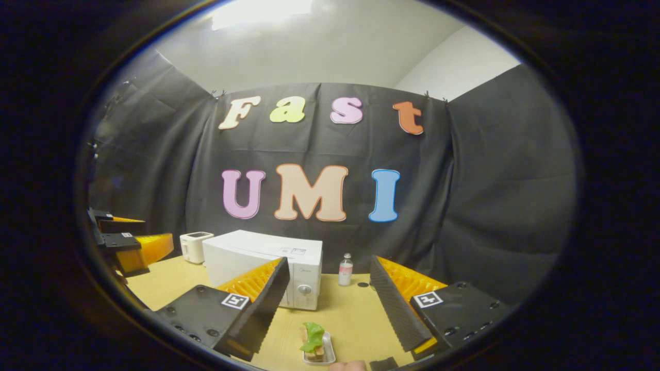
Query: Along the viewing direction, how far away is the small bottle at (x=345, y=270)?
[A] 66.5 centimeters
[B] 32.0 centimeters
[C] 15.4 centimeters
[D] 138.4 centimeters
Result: A
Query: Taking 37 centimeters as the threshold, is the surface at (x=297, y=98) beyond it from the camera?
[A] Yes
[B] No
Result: A
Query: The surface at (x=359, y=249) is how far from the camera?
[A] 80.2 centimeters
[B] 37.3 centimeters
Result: A
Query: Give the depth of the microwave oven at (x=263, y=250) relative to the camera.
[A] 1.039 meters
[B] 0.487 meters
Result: B
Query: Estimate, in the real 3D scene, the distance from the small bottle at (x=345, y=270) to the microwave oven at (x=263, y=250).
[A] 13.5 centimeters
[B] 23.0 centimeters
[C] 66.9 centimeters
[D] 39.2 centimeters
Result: D
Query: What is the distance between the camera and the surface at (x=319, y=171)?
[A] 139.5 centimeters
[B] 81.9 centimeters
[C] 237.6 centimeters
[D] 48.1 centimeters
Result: B
